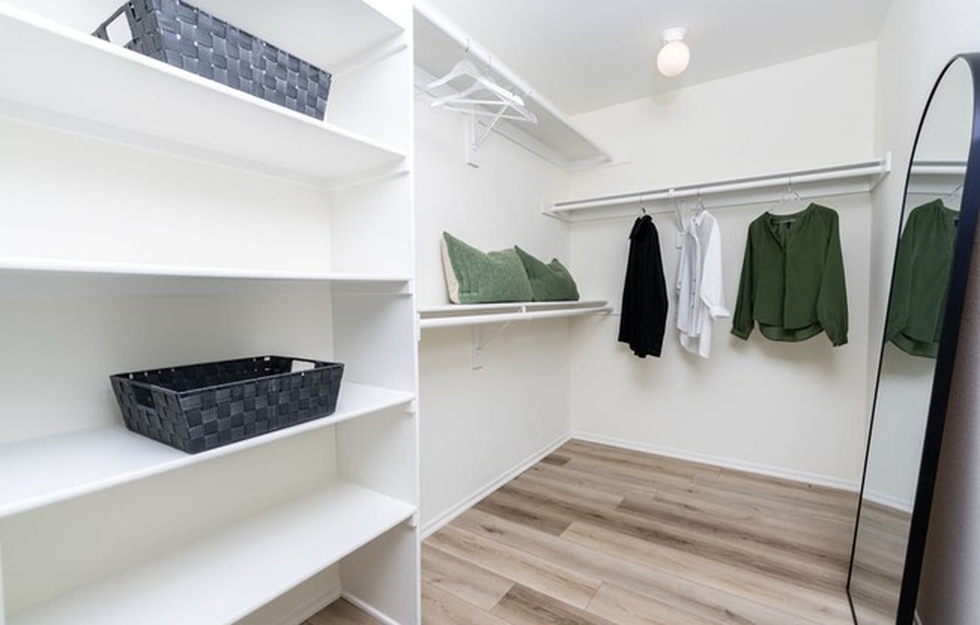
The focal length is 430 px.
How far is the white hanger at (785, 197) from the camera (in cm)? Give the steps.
Endpoints: (794, 176), (774, 214)
Physical span ≈ 24.1 cm
Span in pixels = √((794 - 774)² + (214 - 176)²) = 43 px
Depth = focal length × physical span / span in pixels = 430 × 24.1 / 43 = 241.0 cm
